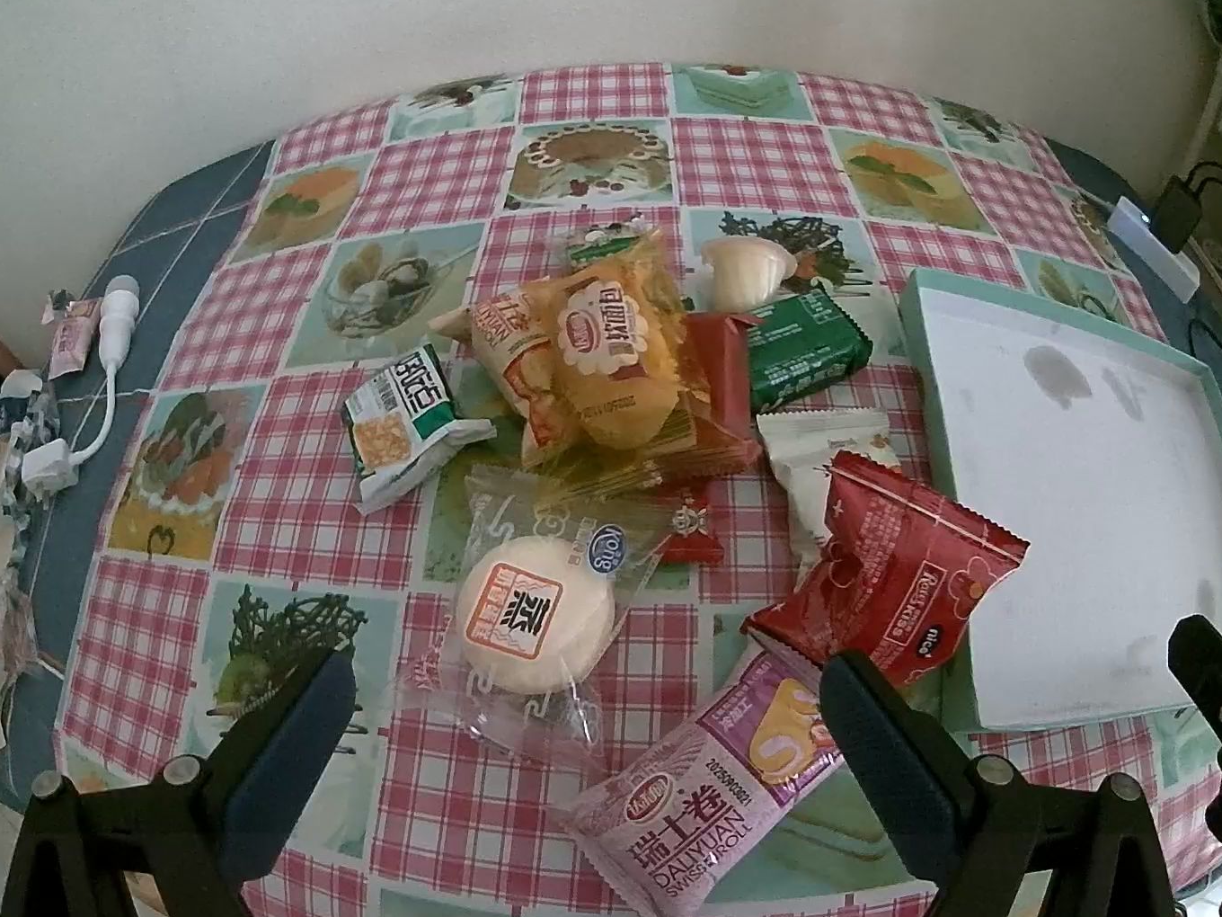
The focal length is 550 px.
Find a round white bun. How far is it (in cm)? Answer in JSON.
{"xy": [583, 617], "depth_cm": 18.0}
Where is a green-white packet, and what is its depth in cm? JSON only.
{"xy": [403, 426], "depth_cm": 23.3}
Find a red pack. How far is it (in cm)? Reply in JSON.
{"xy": [907, 565], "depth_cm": 14.5}
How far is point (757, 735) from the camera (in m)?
0.16
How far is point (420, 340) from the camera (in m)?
0.29
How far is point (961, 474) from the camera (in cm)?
21.8
